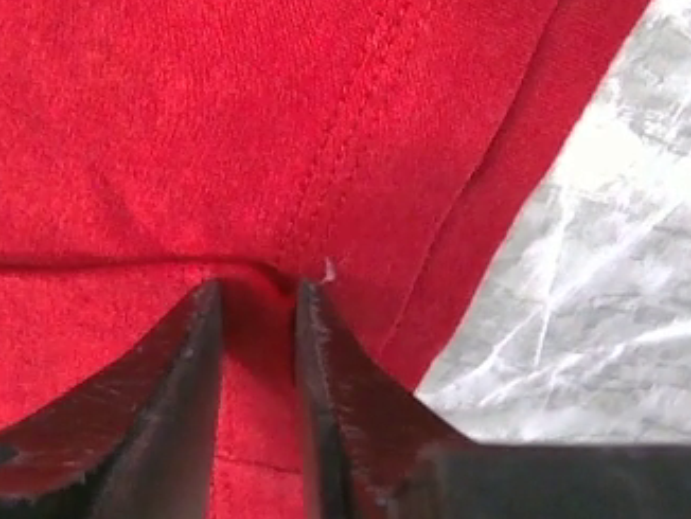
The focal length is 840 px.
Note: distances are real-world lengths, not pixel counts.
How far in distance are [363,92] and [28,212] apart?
6.4 centimetres

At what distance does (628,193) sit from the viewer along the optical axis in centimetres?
14.5

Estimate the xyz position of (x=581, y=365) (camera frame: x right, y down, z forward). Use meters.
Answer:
(0.044, 0.020, 0.163)

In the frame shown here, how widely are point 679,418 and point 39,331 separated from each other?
125 mm

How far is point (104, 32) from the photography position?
130 millimetres

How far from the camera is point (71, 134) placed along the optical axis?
0.139 meters

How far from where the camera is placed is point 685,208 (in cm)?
14.6

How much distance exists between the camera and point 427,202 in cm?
14.2

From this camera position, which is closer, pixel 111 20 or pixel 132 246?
pixel 111 20

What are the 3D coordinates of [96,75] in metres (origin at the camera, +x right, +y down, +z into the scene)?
(-0.041, -0.030, 0.133)

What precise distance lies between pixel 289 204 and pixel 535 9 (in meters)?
0.051

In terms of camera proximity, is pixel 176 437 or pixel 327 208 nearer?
pixel 176 437

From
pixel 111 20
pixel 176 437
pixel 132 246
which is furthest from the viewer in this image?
pixel 132 246

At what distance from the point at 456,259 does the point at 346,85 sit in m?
0.038

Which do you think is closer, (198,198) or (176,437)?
(176,437)

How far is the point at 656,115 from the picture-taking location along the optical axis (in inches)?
5.40

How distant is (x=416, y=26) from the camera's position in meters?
0.127

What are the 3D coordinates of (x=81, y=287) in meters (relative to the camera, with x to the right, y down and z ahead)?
(-0.049, 0.005, 0.151)

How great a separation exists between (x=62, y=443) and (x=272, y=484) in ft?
0.316

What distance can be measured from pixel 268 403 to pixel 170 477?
2.45 inches

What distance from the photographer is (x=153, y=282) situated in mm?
151

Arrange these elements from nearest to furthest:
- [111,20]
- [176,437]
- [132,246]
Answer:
[176,437] → [111,20] → [132,246]

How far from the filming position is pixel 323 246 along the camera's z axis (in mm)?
147
